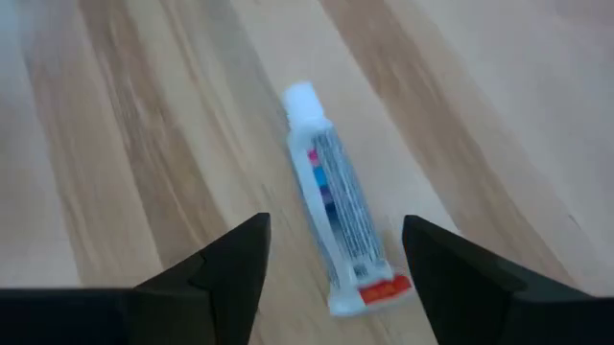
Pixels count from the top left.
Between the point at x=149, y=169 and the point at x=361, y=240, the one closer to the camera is the point at x=361, y=240.
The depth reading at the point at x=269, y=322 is 139 millimeters.
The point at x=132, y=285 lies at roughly 154 millimeters from the camera.
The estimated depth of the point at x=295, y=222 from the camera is 148 millimeters.
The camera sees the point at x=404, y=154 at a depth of 146 millimeters.
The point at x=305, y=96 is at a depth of 142 millimeters.
